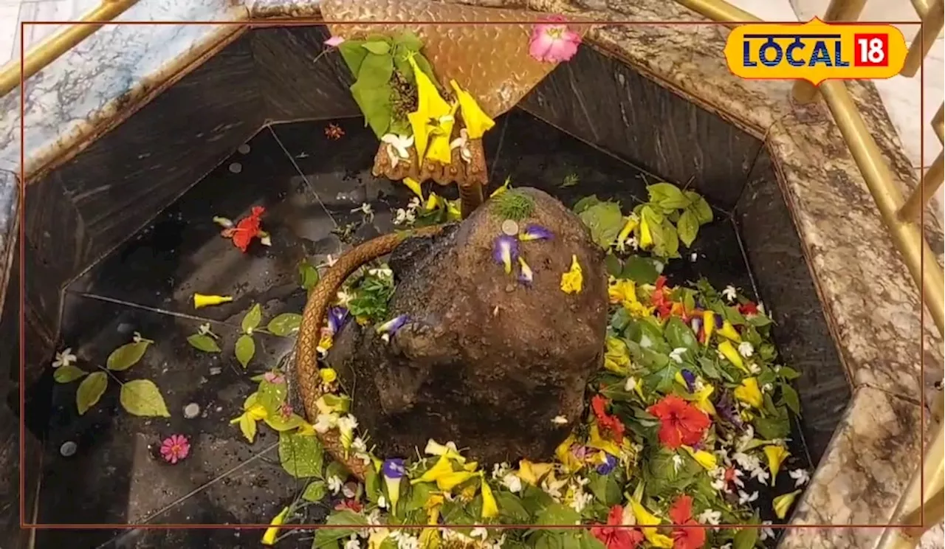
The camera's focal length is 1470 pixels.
Checking: how far is the green leaf located at x=374, y=106 from my camera right now?
(a) 1.29 m
(b) 1.89 m

b

0.02 m wide hole, the green leaf located at x=374, y=106 pass or not
(a) No
(b) Yes

a

The red hibiscus flower located at x=679, y=421 from the green leaf located at x=374, y=106, distance?
(a) 0.67 m
(b) 0.36 m

a

Before I pick it up, is the red hibiscus flower located at x=679, y=421 wider than 0.042 m?
(a) Yes
(b) No

a

